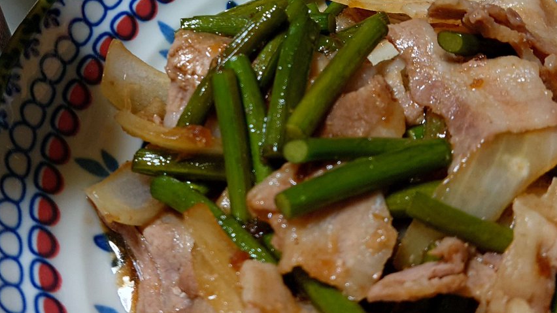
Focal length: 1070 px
Let me know the length of the blanched green stem @ (364, 177). Use centimeters.
The longest measurement of the blanched green stem @ (364, 177) is around 4.4 cm.
need width of the blanched green stem @ (364, 177)
Use centimeters.
The physical width of the blanched green stem @ (364, 177) comes out to 0.8 cm.
Let me check the distance from the blanched green stem @ (364, 177) to the sliced pork belly @ (473, 90). Use centimeters.
A straight line from the blanched green stem @ (364, 177) to the sliced pork belly @ (473, 90) would be 3.9 cm long.
